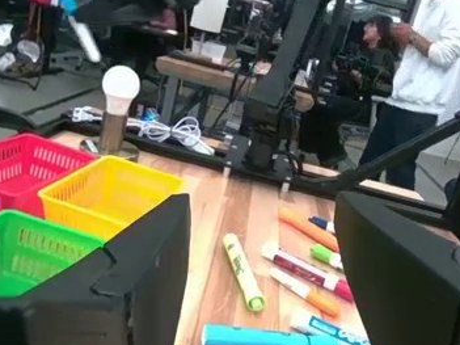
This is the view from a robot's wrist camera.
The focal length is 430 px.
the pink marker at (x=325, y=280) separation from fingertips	410 millimetres
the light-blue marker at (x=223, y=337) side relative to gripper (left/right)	left
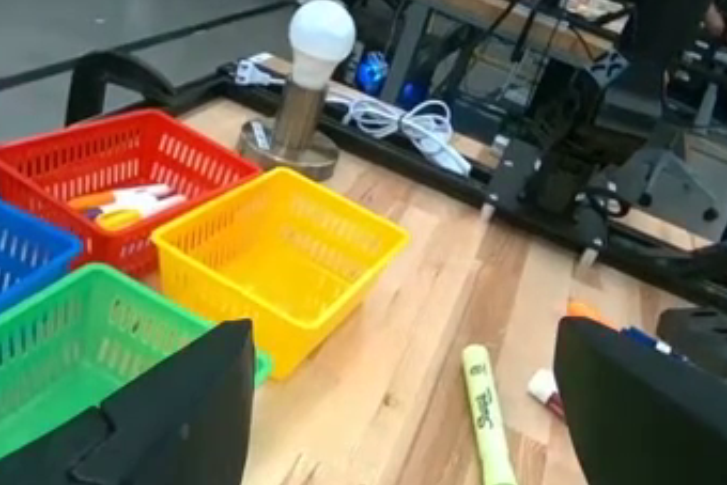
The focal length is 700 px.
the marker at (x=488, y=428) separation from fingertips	323 millimetres
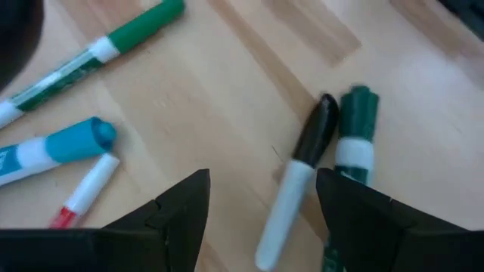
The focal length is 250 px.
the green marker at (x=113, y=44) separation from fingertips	109 millimetres
